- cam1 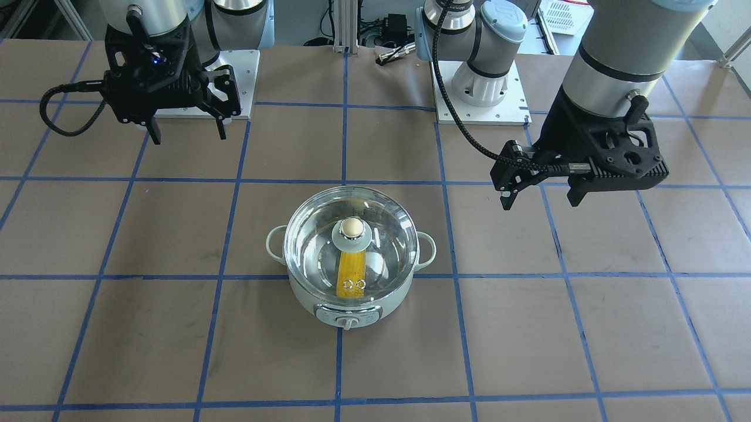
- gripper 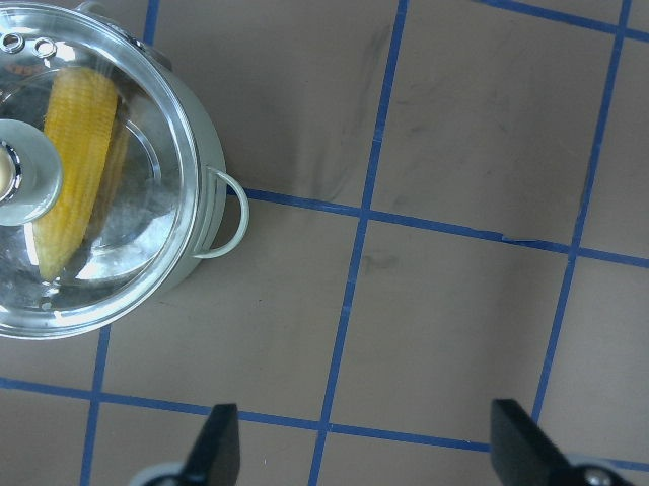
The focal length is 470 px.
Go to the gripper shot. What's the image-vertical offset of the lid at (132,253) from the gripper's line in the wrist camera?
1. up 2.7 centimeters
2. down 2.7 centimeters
1. up 2.7 centimeters
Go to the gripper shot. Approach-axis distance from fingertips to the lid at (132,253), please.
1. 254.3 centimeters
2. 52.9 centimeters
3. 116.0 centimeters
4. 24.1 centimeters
4. 24.1 centimeters
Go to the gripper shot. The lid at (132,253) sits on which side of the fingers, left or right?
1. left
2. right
1. left
